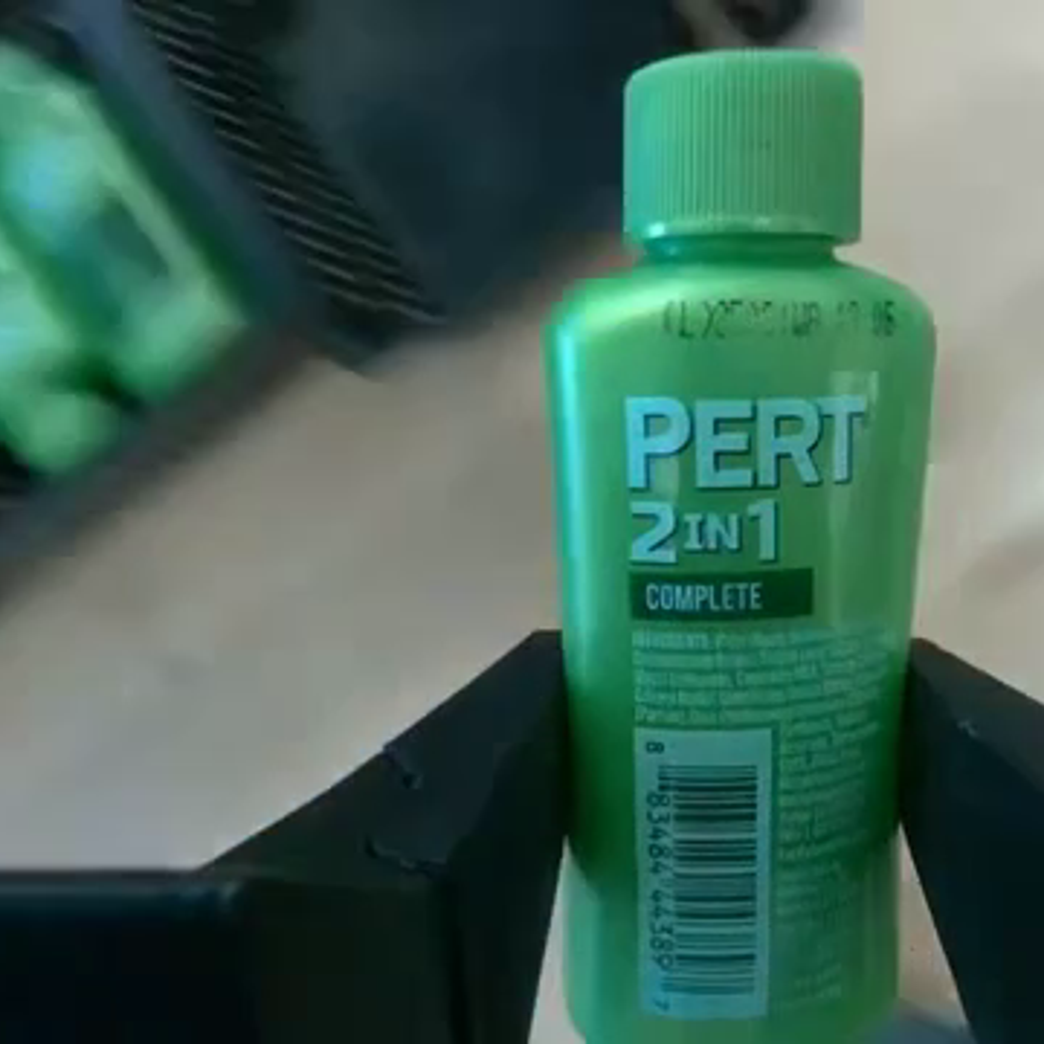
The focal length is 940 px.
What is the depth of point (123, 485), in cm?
22.5
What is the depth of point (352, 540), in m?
0.230
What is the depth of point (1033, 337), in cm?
20.9
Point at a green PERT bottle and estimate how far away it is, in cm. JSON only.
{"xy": [738, 352], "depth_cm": 7.7}
